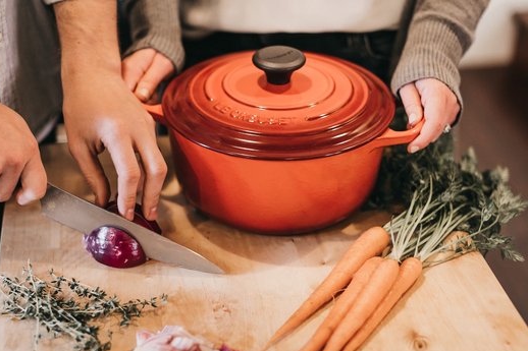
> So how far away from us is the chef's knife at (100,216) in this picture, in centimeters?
101.6
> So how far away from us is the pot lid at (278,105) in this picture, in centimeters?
102.8
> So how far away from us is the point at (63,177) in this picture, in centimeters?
118.1
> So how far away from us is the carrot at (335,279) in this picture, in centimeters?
100.8
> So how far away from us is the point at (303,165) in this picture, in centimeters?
99.6
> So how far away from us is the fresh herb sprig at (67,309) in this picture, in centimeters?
97.2
